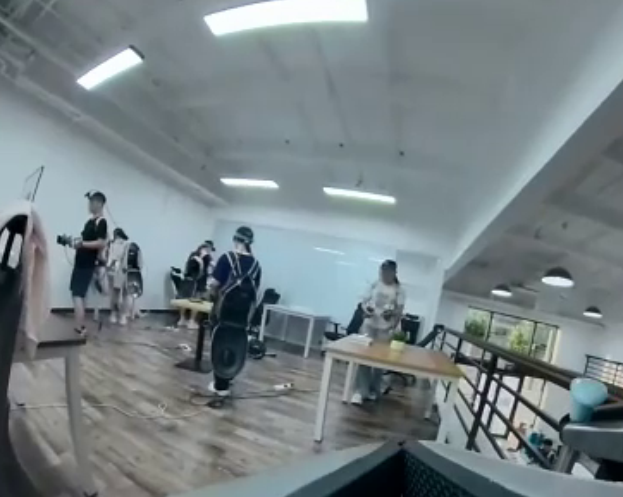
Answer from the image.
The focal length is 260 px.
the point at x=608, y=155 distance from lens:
194.3 centimeters
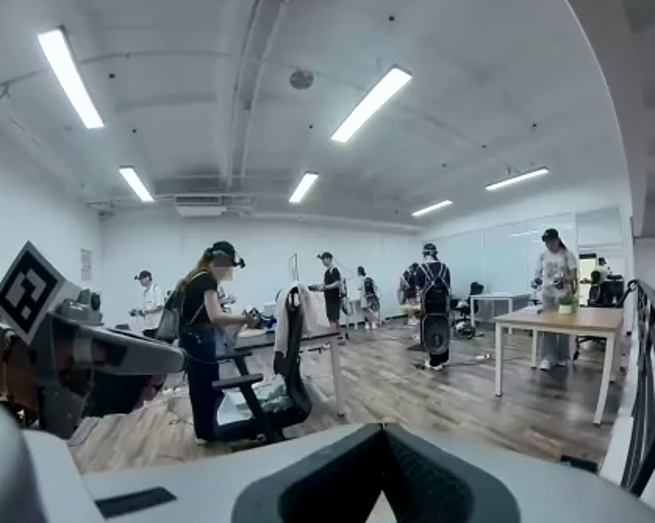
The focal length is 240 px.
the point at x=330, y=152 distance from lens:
453.2 centimeters
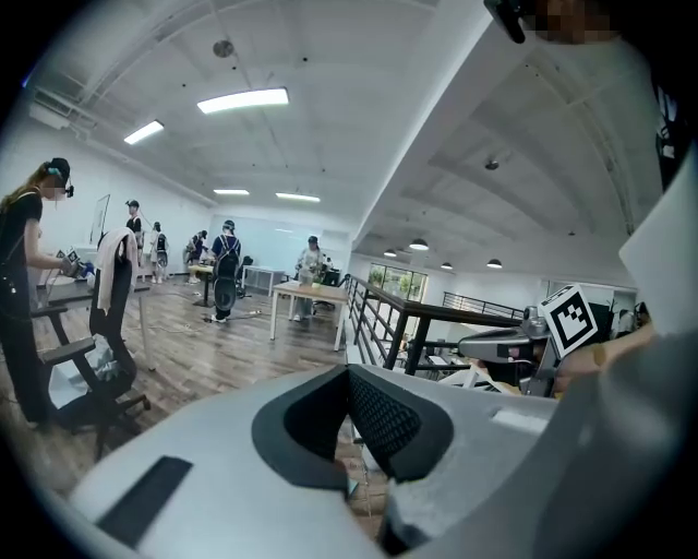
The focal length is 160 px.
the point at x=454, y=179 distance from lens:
311.8 centimeters
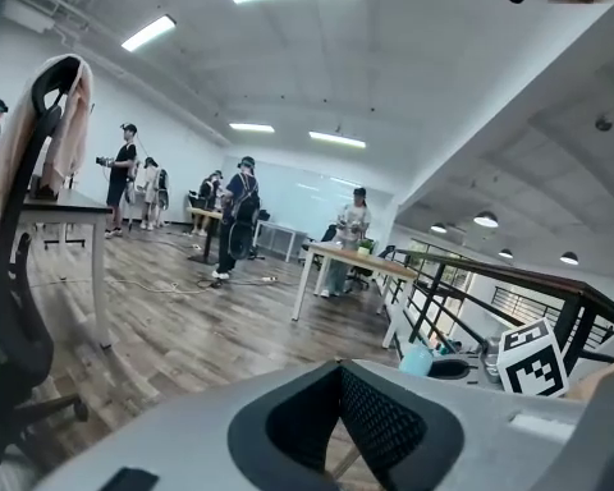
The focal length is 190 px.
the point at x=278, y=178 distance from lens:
544.8 centimeters
